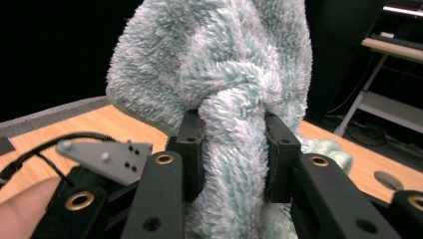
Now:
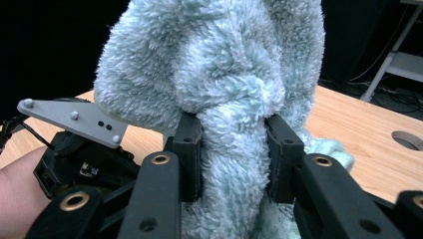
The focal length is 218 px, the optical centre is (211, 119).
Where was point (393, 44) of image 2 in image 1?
[363, 84]
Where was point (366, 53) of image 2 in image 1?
[341, 89]
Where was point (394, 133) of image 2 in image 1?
[376, 173]
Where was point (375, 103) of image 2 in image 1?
[348, 135]
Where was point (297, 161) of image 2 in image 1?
on the gripper
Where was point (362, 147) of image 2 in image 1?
hidden
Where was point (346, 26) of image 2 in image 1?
[325, 64]
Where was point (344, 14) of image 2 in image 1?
[323, 54]
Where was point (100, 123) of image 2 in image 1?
[126, 165]
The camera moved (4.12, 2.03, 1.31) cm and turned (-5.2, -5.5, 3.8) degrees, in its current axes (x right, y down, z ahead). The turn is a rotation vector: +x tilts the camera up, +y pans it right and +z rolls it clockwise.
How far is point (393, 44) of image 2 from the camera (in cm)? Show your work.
In image 1: (363, 84)
Lens distortion: small
With the camera's turn undone = (363, 84) rotated by (5.2, 5.5, -3.8) degrees = (397, 48)
Disparity in x = 397 - 393 = 4 px, too small to triangulate
Depth by eye ~ 144.9 cm
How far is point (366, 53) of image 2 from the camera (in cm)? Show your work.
In image 1: (341, 89)
Lens distortion: small
With the camera's turn undone = (341, 89) rotated by (5.2, 5.5, -3.8) degrees = (371, 56)
Disparity in x = 371 - 366 = 5 px, too small to triangulate
Depth by eye ~ 154.7 cm
